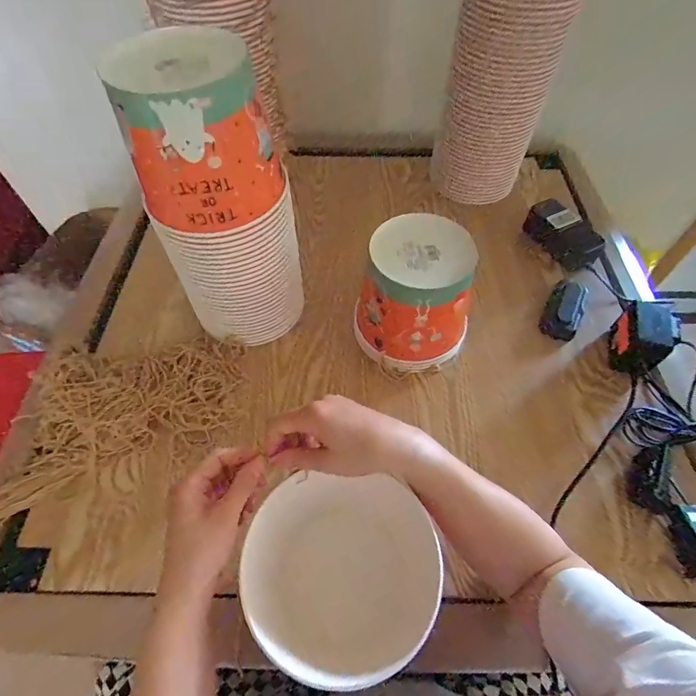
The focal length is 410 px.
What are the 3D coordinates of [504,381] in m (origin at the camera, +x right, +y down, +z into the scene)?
(0.219, 0.046, 0.575)

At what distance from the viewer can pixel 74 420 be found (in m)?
0.51

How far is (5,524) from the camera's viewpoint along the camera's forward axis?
46.3 centimetres

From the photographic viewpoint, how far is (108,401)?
1.715 ft

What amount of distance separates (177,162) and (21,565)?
457 millimetres

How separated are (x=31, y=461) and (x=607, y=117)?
1.22 meters

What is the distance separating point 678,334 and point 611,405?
0.13m

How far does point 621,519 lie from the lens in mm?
471

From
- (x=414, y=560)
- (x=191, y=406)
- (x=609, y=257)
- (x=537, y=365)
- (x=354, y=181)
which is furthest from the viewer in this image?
(x=354, y=181)

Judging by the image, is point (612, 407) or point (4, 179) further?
point (4, 179)

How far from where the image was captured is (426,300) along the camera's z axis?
1.556ft

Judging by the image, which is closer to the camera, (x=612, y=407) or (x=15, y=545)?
(x=15, y=545)

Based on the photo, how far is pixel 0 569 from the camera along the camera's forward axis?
0.45 metres

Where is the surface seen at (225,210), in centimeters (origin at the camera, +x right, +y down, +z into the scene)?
(-12.3, -13.9, 41.5)

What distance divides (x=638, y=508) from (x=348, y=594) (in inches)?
13.44

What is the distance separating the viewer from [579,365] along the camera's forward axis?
589 mm

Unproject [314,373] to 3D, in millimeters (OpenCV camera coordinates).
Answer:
(-48, 37, 585)

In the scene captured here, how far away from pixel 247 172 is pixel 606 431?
20.71 inches

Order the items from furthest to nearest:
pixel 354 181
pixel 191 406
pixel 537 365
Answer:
pixel 354 181
pixel 537 365
pixel 191 406

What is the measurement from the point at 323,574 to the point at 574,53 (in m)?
1.08

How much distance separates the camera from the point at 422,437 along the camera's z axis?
1.150 ft

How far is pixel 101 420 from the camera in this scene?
0.51m

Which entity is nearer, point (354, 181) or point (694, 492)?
point (694, 492)
